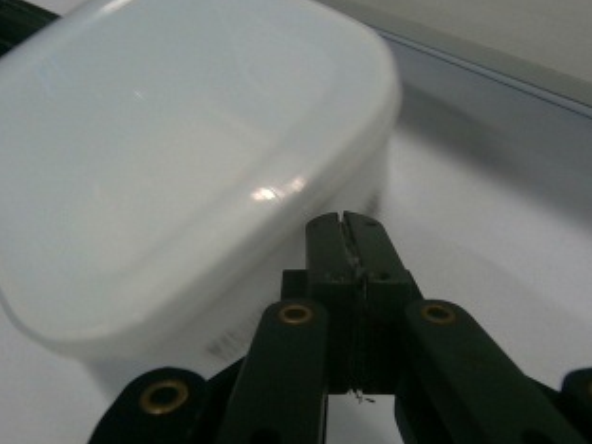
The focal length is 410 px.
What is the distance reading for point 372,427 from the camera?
12.1 cm

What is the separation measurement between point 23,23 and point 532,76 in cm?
21.5

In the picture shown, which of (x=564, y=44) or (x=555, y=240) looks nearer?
(x=555, y=240)

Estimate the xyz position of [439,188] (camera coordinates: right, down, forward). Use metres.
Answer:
(0.054, -0.013, 0.155)

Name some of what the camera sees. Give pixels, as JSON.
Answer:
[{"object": "container", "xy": [162, 167]}]

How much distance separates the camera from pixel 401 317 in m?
0.07

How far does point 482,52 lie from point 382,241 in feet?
0.40

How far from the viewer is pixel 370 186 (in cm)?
15.9

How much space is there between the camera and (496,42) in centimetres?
16.5

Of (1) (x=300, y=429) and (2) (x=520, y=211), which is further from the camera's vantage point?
(2) (x=520, y=211)

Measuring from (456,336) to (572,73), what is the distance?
0.14m

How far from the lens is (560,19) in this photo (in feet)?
0.54

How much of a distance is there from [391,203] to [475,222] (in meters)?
0.03

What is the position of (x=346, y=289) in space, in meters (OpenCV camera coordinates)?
(0.010, 0.013, 0.077)

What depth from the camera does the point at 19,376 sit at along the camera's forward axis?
15.4 centimetres

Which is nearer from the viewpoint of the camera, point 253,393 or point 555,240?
point 253,393

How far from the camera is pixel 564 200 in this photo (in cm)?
14.2

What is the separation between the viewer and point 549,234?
13.7cm
